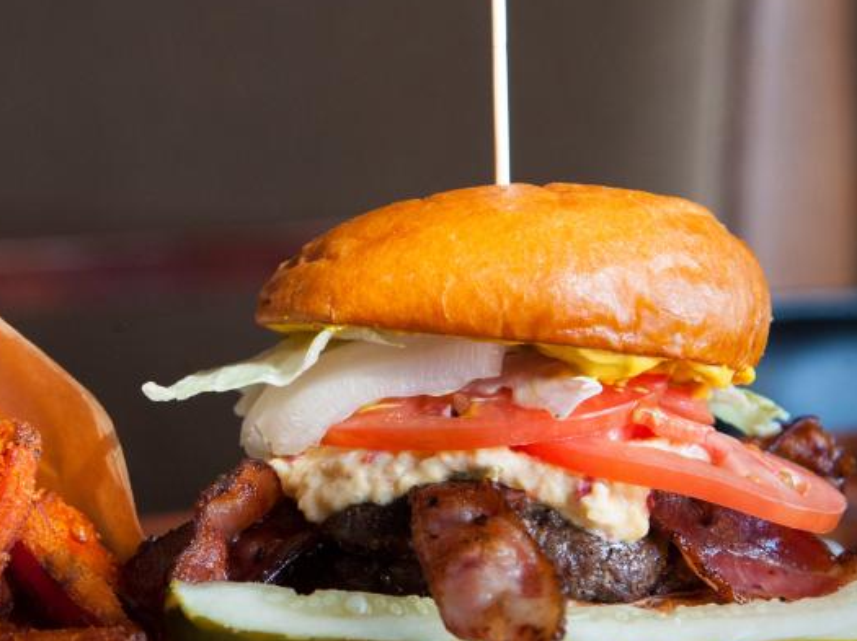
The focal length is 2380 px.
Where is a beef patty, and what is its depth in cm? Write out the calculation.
Position in the image: (562, 542)
Opposite edges: (324, 548), (676, 565)
Size in pixels = √((676 - 324)² + (565 - 548)²) = 352 px
Physical size ≈ 7.6 cm
Distance from the camera = focal length × physical size / size in pixels = 2380 × 7.6 / 352 = 51.4 cm
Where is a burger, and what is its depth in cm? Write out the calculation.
Position in the image: (516, 459)
Opposite edges: (150, 393), (849, 465)
Size in pixels = √((849 - 150)² + (465 - 393)²) = 703 px
Physical size ≈ 15.0 cm
Distance from the camera = focal length × physical size / size in pixels = 2380 × 15.0 / 703 = 50.8 cm
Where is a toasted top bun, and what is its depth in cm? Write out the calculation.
Position in the image: (539, 273)
Opposite edges: (279, 268), (764, 282)
Size in pixels = √((764 - 279)² + (282 - 268)²) = 485 px
Physical size ≈ 10.3 cm
Distance from the camera = focal length × physical size / size in pixels = 2380 × 10.3 / 485 = 50.5 cm
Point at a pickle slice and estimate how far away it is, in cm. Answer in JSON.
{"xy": [586, 640], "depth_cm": 46.0}
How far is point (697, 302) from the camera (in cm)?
50.5
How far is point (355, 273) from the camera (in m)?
0.513
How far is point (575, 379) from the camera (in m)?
0.509
